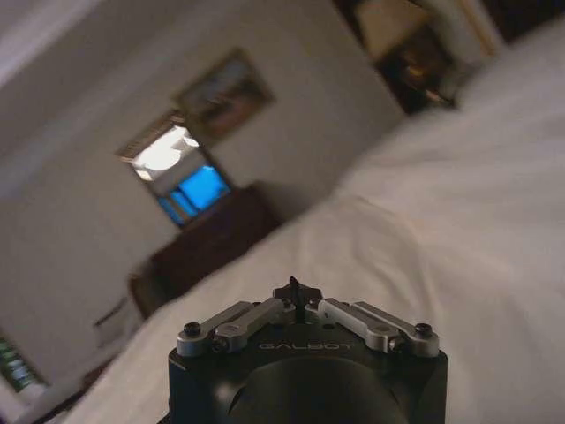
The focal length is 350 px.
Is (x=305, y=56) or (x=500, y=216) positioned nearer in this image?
(x=500, y=216)

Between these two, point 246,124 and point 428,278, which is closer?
point 428,278

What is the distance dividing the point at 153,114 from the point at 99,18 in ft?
3.207

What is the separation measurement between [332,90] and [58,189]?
286.8 centimetres

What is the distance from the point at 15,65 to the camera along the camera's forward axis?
2319mm

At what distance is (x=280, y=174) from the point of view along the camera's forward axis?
3.402 m

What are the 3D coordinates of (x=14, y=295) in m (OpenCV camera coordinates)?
(-2.762, 0.847, 3.566)

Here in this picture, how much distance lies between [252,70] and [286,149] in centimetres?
81.6

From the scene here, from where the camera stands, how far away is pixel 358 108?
130.08 inches

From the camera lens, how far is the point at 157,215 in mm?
3458

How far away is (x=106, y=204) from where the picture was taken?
135.57 inches

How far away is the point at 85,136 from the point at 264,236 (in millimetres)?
2034

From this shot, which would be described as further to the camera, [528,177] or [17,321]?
[17,321]

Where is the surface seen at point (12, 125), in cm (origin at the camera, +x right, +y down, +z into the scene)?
(-222.4, -74.0, 285.4)

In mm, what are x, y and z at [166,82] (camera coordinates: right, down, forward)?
(-1076, -1261, 3283)

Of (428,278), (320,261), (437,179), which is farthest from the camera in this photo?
(320,261)

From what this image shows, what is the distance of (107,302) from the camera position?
11.733 ft

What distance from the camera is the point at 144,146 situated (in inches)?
132.05

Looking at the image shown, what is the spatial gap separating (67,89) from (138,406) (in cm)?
305.1

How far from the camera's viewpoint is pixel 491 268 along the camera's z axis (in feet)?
1.387

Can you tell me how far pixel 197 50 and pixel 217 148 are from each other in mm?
932

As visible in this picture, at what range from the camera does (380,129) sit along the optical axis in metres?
3.326

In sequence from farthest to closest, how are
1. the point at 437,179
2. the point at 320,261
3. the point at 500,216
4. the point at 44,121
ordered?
the point at 44,121 > the point at 320,261 > the point at 437,179 > the point at 500,216
